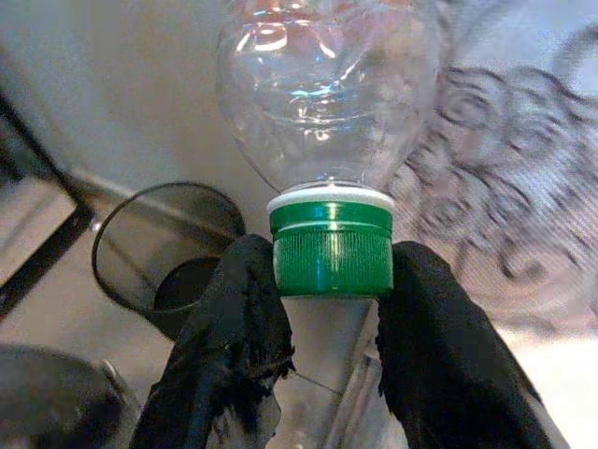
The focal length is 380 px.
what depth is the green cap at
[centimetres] roughly 7.5 centimetres
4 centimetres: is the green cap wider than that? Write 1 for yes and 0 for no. 0
